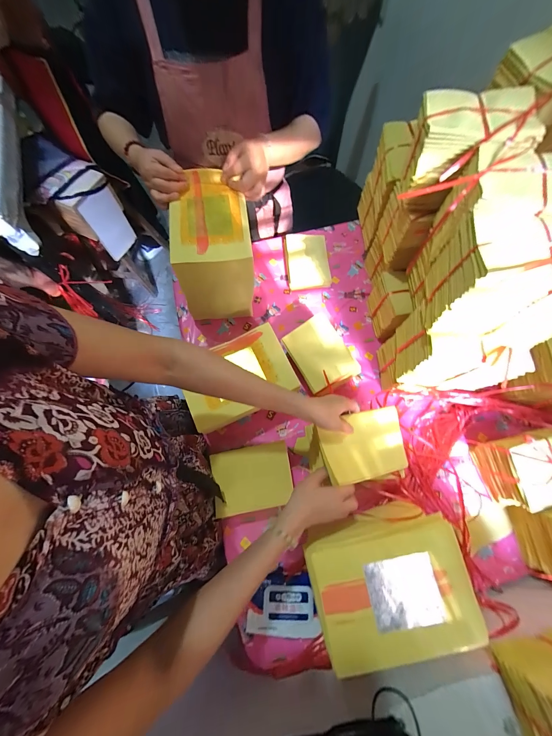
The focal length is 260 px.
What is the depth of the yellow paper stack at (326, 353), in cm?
62.0
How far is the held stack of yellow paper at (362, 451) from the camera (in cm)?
49.2
